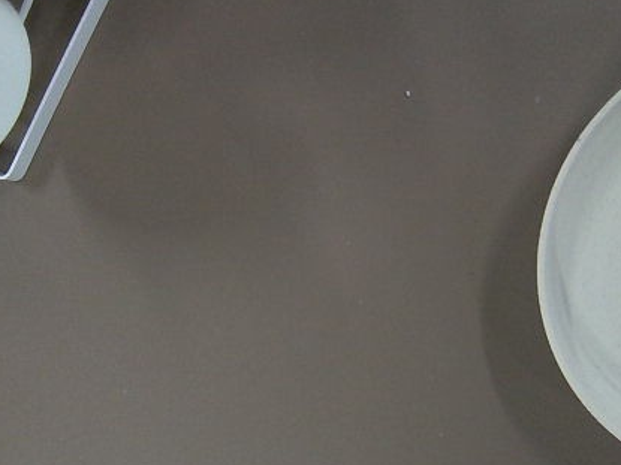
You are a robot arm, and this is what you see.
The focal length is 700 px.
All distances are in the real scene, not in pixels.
The point at (617, 253) lies at a distance from the point at (412, 15) of about 15.0 centimetres.
The point at (201, 362) is at a depth of 34.3 centimetres.
Relative to the camera, the point at (178, 263) sits at a depth of 34.3 centimetres.
In this image, the depth of the point at (617, 253) is roughly 33.4 centimetres.
Going straight from the point at (77, 187) to the point at (178, 263) covers 6.2 centimetres.
